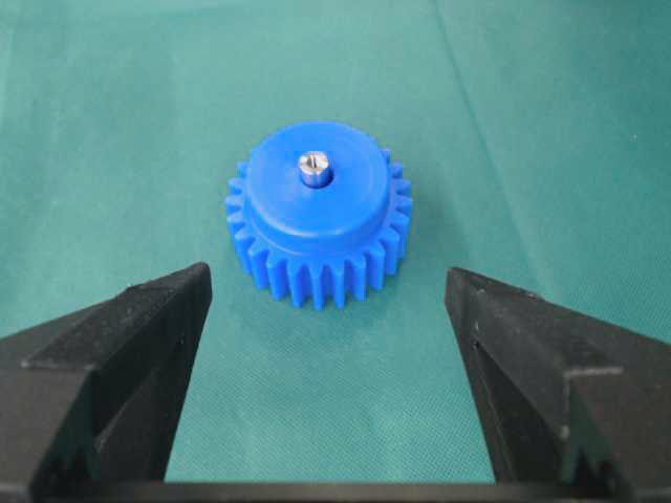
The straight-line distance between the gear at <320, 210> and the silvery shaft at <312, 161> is 2.1 centimeters.
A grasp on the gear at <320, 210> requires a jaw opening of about 7.8 centimeters.
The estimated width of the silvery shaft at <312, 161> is 1.2 centimeters.
